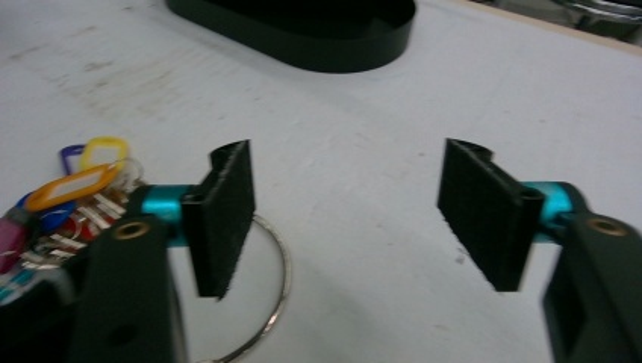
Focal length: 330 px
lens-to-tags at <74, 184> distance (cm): 16.6
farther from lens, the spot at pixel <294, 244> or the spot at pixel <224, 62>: spot at pixel <224, 62>
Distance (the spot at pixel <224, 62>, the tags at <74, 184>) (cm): 16.5
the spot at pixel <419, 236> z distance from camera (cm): 17.8
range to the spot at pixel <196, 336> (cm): 14.2
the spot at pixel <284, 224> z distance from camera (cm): 18.1
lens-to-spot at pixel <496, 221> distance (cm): 8.4
